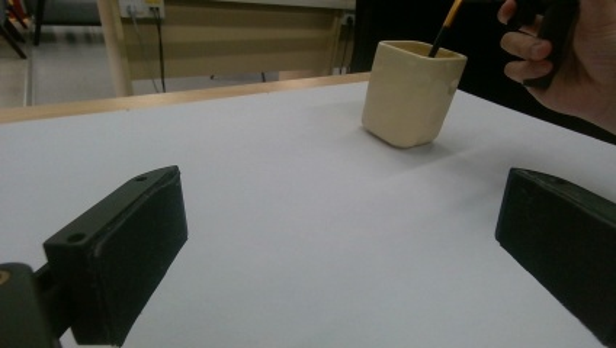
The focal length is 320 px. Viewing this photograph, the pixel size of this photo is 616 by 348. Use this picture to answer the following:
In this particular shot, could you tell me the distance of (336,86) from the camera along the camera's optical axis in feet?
1.87

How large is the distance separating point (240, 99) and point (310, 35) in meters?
1.54

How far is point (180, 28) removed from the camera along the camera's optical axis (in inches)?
56.75

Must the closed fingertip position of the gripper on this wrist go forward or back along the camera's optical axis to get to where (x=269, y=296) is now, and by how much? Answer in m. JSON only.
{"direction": "forward", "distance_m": 0.086}

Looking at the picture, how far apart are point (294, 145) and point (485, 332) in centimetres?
24.9

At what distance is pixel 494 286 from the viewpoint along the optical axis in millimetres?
227

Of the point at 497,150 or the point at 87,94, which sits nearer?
the point at 497,150

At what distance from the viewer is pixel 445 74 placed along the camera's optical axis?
340mm

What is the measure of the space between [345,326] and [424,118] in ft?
0.86

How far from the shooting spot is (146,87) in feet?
5.54

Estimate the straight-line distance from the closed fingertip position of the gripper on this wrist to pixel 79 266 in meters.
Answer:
0.08

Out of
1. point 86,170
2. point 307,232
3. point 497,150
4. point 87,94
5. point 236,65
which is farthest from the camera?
point 87,94

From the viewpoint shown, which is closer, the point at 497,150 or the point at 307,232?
the point at 307,232

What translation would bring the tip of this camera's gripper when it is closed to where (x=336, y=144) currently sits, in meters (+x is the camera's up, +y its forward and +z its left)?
(0.038, 0.270, -0.024)

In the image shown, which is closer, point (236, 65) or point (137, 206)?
point (137, 206)

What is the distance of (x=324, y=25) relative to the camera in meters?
1.84

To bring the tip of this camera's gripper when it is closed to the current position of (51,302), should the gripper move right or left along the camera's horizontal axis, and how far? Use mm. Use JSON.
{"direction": "left", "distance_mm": 55}

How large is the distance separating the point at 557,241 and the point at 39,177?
0.34m

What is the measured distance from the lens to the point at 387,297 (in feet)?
0.68

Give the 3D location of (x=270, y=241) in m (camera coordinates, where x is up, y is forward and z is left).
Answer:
(-0.050, 0.237, 0.028)

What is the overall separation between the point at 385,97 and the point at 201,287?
0.936 feet

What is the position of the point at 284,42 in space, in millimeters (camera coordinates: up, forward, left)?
(740, 1767, 135)

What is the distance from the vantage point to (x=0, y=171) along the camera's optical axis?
261 millimetres

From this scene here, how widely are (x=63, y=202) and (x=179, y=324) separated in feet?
0.48

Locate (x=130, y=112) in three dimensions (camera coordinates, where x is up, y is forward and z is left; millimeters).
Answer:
(75, 380, 216)

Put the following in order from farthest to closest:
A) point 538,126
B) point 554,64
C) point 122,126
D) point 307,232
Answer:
point 538,126 → point 122,126 → point 554,64 → point 307,232

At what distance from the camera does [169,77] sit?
1520mm
